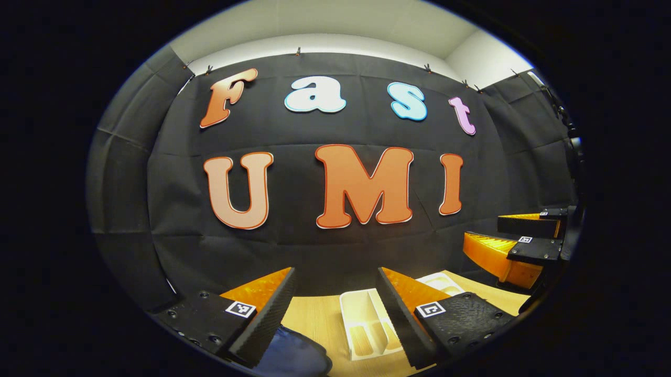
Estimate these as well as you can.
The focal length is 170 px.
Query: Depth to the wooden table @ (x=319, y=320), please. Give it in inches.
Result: About 18.2 inches
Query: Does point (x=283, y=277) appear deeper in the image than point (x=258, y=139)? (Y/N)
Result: N
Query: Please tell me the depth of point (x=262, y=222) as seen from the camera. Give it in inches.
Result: About 22.4 inches
